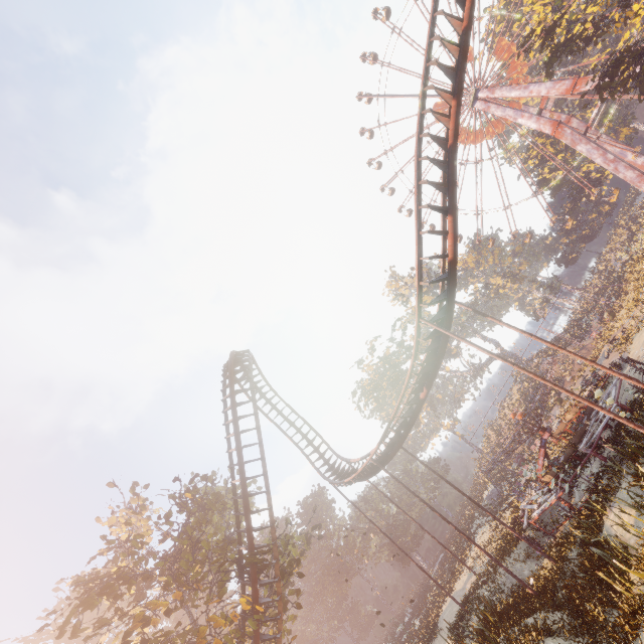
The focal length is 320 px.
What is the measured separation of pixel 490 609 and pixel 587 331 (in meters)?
48.3

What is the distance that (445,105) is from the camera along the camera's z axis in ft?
161

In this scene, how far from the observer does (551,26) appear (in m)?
27.0

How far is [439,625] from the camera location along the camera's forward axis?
26.5 metres

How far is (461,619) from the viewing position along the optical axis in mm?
20484

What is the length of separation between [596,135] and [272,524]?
56.2 m

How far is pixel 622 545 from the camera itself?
458 inches

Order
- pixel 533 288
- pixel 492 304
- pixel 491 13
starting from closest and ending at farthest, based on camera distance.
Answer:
1. pixel 491 13
2. pixel 492 304
3. pixel 533 288

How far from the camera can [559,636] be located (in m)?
11.2

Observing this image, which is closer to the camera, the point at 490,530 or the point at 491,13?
the point at 490,530

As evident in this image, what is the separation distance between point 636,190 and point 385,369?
6675 centimetres

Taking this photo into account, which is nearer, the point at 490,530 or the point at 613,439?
the point at 613,439

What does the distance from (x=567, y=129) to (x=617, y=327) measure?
24699 mm

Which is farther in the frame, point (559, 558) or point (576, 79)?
point (576, 79)

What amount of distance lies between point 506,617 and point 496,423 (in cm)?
4536

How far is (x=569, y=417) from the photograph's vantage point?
24625 millimetres

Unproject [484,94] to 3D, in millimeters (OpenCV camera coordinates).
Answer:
(22159, -31077, 43906)

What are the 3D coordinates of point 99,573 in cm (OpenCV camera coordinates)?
(-1485, 1673, 2145)

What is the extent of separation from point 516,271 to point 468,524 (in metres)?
53.9

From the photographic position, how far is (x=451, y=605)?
27250mm

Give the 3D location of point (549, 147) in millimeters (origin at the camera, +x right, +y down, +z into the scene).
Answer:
(36364, -27855, 51375)

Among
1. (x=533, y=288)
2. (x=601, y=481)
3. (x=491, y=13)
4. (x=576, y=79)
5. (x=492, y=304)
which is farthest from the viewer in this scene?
(x=533, y=288)

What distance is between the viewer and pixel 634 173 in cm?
3644
